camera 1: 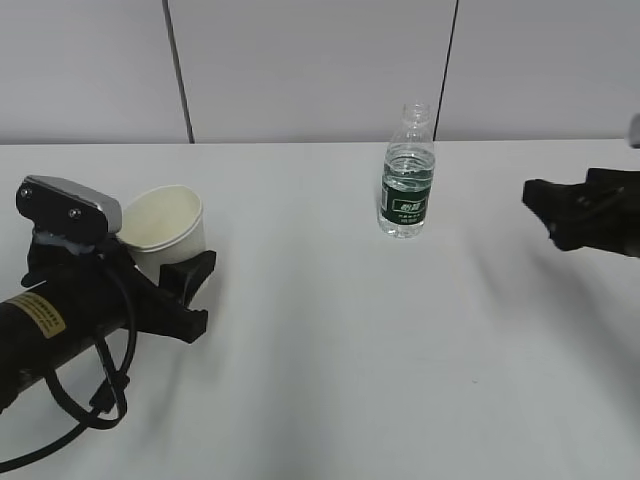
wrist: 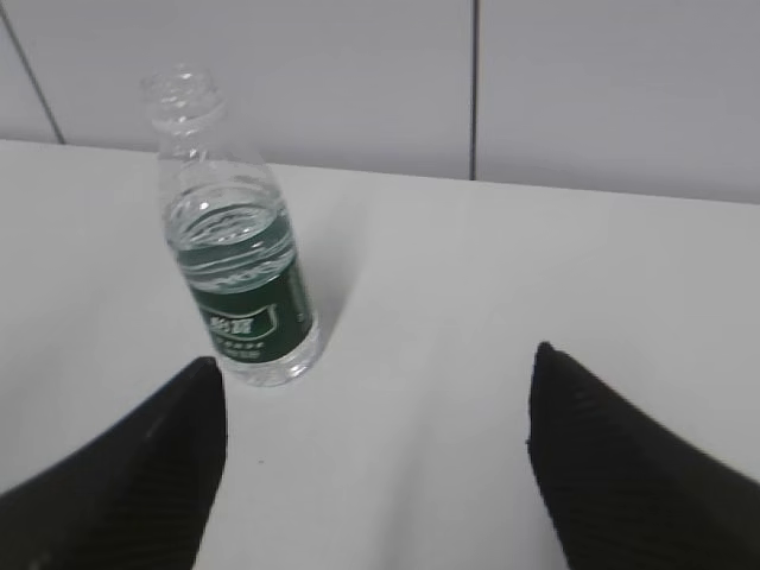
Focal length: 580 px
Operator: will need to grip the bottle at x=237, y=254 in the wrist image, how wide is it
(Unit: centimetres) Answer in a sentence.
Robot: A gripper closing on the bottle at x=237, y=254 in the wrist image needs an opening of about 5.6 centimeters.
